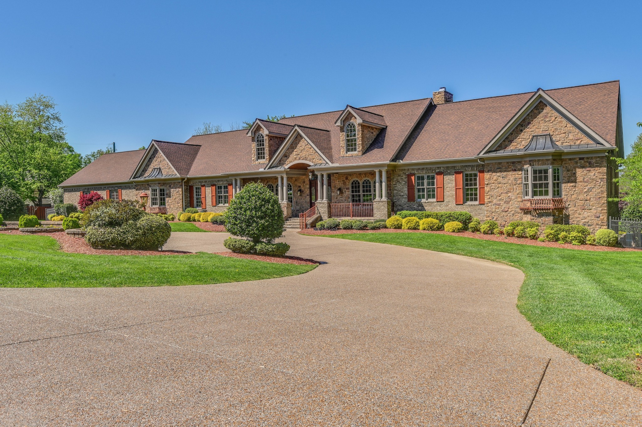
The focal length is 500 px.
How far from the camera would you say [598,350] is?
6.31 meters

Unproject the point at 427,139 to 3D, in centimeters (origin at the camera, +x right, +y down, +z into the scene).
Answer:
(610, -423, 2861)

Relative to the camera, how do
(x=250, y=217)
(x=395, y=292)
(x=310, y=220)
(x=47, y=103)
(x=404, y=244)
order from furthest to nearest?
1. (x=47, y=103)
2. (x=310, y=220)
3. (x=404, y=244)
4. (x=250, y=217)
5. (x=395, y=292)

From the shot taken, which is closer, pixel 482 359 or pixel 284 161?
pixel 482 359

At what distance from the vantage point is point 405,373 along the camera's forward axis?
217 inches

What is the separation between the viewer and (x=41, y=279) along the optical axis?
10.5 meters

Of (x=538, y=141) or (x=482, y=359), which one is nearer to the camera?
(x=482, y=359)

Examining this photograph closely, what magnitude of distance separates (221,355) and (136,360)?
0.96 metres

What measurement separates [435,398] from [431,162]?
22.8 meters

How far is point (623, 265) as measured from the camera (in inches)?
603

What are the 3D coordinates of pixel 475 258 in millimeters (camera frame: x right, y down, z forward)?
(5450, 1585, 17594)

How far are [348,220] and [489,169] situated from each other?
7.74 m

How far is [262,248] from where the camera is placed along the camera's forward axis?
15.7m

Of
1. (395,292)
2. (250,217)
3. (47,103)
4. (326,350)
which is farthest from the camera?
(47,103)

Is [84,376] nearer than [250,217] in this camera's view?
Yes

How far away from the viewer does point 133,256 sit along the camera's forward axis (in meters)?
14.1

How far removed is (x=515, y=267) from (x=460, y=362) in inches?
420

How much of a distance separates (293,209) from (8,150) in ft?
111

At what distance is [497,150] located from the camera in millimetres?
24344

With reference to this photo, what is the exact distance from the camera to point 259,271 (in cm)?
1270

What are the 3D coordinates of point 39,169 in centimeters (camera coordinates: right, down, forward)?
(-2676, -419, 4750)

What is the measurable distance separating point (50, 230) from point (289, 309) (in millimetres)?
17263

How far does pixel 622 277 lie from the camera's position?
42.2 feet
